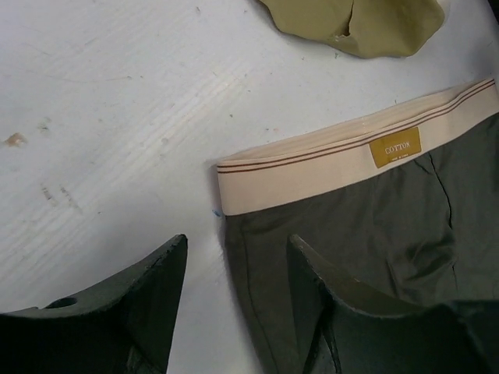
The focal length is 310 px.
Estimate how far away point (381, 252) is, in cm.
24.7
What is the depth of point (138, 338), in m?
0.081
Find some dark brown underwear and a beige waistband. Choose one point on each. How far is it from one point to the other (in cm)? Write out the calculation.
Dark brown underwear: at (411, 230), depth ≈ 26.3 cm
Beige waistband: at (321, 161), depth ≈ 23.2 cm
Difference in the image plane ≈ 10.2 cm
Depth difference = 26.3 − 23.2 = 3.1 cm
Straight-line distance = √(difference in the image plane² + depth difference²) = √(10.2² + 3.1²) = 10.7 cm
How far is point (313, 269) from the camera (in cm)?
9.9
